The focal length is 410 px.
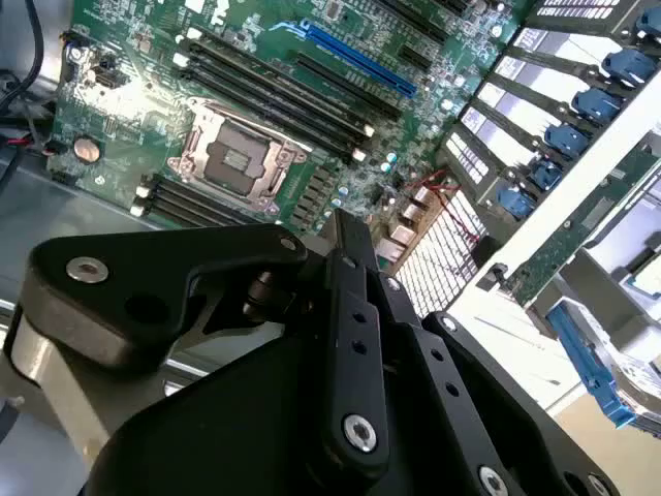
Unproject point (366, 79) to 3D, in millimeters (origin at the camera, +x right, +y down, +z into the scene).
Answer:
(28, -128, 309)

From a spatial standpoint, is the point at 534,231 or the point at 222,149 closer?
the point at 534,231

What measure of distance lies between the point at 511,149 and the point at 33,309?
0.810 feet

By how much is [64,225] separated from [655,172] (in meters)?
0.44

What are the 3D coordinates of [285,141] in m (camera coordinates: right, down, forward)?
(-0.036, -0.087, 0.333)

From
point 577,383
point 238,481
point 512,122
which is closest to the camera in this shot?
point 238,481

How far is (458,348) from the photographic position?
106 mm

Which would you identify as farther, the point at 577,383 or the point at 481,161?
the point at 577,383

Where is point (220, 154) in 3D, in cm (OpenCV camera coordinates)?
(-9.1, -7.7, 33.9)

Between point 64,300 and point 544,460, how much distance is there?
3.55 inches

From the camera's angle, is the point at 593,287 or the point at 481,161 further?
the point at 593,287

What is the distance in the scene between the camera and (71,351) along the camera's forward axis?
66mm

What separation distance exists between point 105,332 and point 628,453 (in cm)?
269.4

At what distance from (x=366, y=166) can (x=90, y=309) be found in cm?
30.1

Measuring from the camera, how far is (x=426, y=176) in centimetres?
34.7

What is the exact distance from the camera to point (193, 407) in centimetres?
6.1

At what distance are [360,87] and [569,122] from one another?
6.04 inches

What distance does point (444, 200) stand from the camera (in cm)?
32.6

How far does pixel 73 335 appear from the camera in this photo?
64 millimetres

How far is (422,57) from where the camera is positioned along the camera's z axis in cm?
29.9

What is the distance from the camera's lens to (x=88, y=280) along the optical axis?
0.07 metres

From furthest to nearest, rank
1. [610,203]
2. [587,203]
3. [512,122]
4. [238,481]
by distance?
[587,203], [610,203], [512,122], [238,481]

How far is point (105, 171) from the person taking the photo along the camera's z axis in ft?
1.15
